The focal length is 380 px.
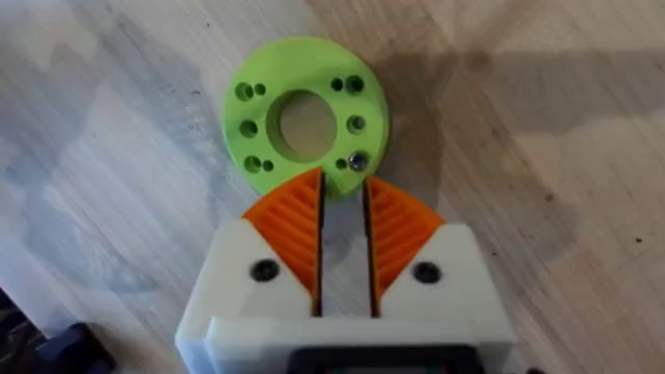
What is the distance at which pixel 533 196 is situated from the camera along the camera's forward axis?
20.2 centimetres

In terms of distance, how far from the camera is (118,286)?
269 mm

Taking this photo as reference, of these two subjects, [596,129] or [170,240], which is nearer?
[596,129]

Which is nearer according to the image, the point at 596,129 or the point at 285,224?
the point at 285,224

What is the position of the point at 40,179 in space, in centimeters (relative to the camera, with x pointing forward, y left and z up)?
(25.7, 20.1, 0.2)

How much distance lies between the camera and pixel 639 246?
199mm

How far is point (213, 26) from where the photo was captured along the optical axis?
0.209 meters

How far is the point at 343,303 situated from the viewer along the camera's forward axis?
0.240 metres

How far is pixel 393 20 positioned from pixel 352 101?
4.8 centimetres

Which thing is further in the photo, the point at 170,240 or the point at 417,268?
the point at 170,240

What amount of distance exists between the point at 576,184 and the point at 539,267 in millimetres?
50

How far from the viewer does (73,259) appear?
0.885 feet

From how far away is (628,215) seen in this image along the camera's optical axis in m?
0.196

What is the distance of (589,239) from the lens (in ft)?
0.664

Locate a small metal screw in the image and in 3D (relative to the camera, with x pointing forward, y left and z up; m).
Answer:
(356, 161), at (0.189, -0.010, 0.010)

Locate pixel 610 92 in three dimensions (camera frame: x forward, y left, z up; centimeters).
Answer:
(18.3, -13.2, 4.3)

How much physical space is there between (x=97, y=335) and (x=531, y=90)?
0.334 m

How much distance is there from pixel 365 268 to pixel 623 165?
0.478 feet
